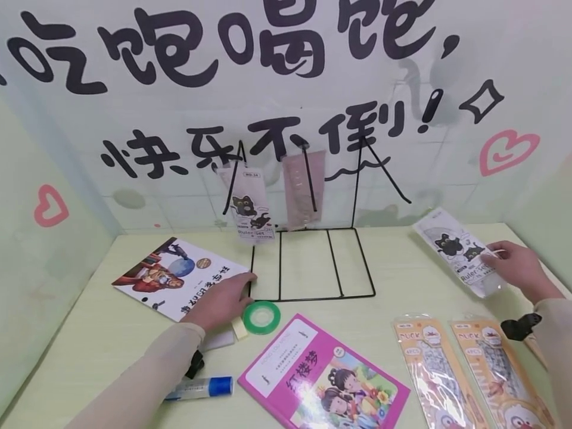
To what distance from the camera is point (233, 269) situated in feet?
1.984

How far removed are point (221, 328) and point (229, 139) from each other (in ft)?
1.239

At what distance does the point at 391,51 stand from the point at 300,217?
1.197 ft

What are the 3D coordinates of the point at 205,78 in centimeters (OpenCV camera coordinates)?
(-12.0, -22.5, 41.6)

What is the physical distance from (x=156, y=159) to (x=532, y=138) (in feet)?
2.369

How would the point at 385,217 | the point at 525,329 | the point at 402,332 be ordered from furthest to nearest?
the point at 385,217, the point at 402,332, the point at 525,329

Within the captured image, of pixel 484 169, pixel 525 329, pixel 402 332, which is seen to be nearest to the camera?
pixel 525 329

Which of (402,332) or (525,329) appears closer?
(525,329)

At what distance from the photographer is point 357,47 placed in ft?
1.275

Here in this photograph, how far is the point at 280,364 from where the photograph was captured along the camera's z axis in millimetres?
448

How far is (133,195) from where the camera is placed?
0.618m

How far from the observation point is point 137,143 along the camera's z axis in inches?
19.78

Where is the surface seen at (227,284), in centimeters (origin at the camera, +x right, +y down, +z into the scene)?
(-10.2, 13.7, 48.9)

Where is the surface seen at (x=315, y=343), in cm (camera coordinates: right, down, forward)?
(5.1, 24.3, 46.9)

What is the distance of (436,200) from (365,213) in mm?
162

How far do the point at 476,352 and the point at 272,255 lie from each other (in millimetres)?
419

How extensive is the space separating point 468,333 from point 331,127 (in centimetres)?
46.6

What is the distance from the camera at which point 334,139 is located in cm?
50.0

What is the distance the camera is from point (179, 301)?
0.543 m

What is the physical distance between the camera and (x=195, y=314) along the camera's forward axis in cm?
42.8

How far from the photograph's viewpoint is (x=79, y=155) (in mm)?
526

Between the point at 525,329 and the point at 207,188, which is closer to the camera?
the point at 525,329

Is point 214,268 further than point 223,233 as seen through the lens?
No
